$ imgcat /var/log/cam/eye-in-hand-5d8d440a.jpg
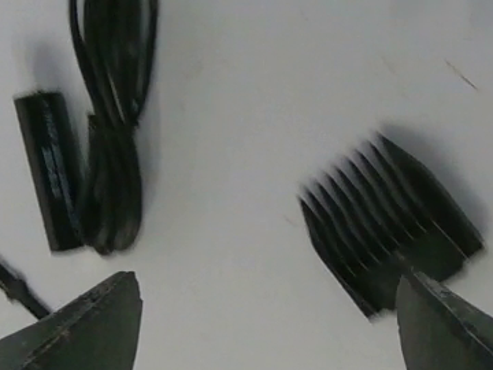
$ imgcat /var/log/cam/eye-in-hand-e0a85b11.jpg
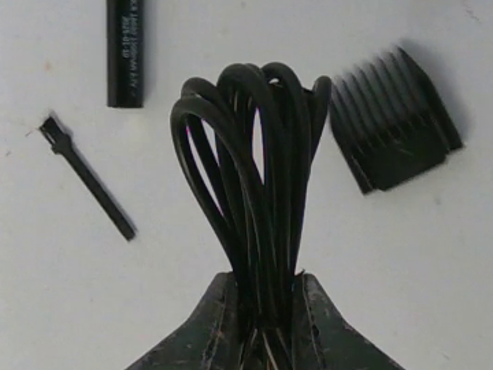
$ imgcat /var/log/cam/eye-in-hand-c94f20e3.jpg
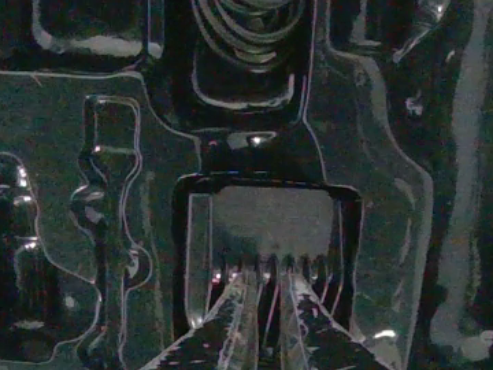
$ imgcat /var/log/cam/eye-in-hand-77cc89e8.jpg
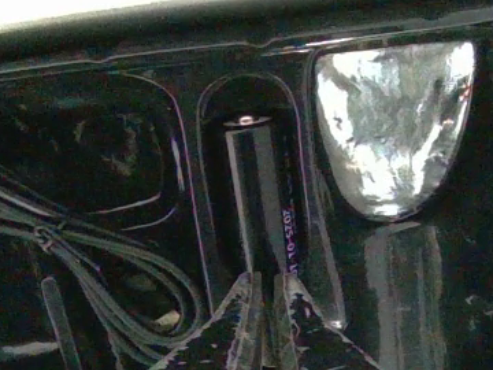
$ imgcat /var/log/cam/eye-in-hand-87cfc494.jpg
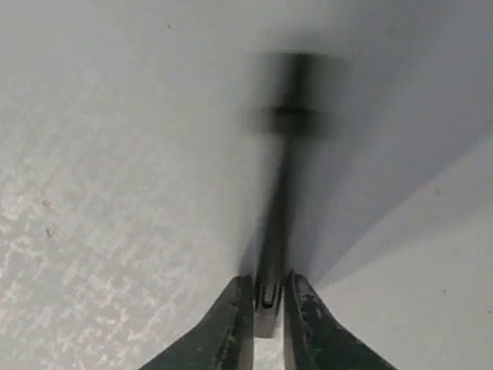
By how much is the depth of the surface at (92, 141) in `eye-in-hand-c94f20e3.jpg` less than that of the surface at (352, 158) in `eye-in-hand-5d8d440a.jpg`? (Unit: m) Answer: 0.042m.
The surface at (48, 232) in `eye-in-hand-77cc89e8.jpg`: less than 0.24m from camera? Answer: Yes.
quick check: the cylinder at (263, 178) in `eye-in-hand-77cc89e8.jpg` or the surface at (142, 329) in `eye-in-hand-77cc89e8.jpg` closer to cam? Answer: The cylinder at (263, 178) in `eye-in-hand-77cc89e8.jpg`.
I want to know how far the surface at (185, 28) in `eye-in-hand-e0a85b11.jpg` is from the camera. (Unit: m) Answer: 0.294m.
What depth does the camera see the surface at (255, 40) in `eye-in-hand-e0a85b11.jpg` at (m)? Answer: 0.283m.
